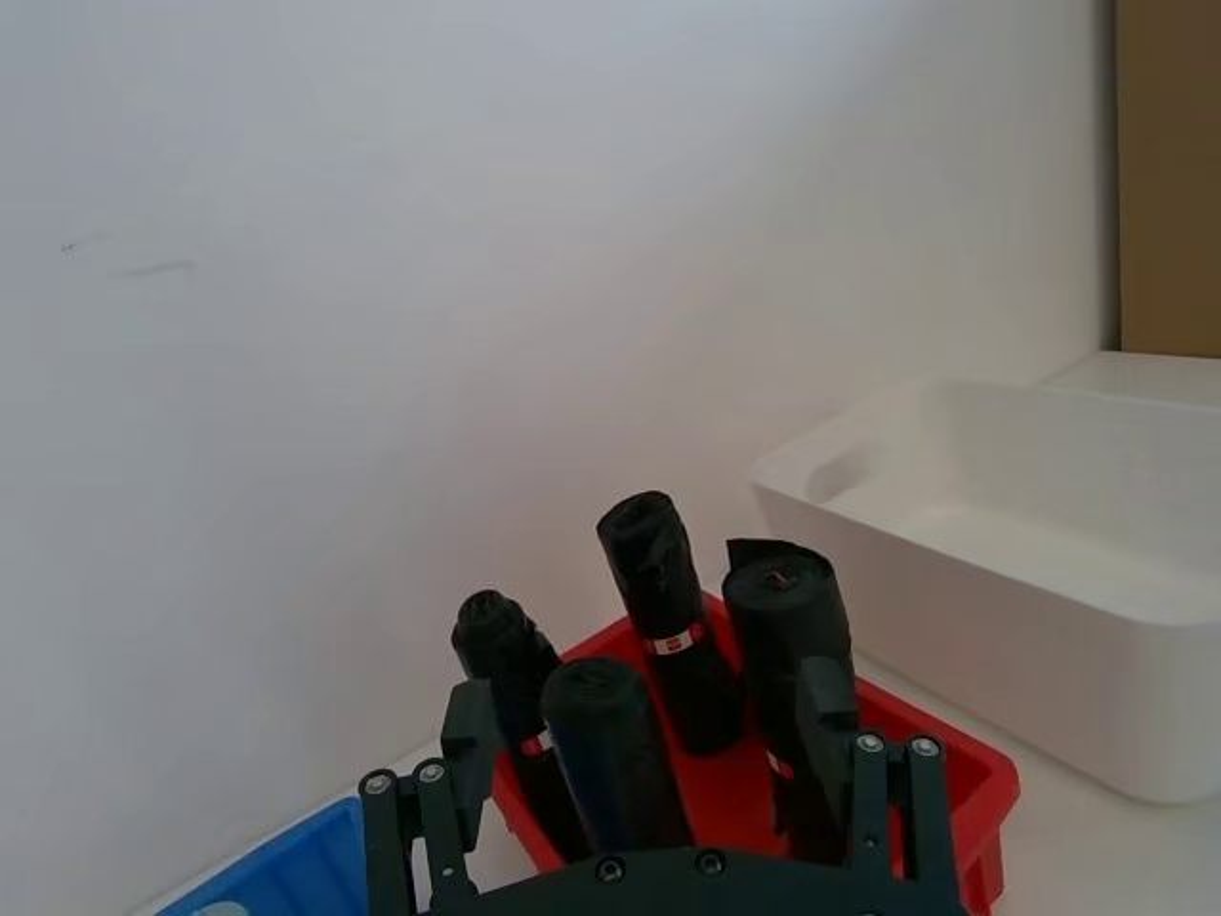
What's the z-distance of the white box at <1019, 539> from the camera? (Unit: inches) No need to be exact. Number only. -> 22
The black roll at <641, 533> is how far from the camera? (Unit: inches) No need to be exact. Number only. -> 15
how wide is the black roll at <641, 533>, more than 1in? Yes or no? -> yes
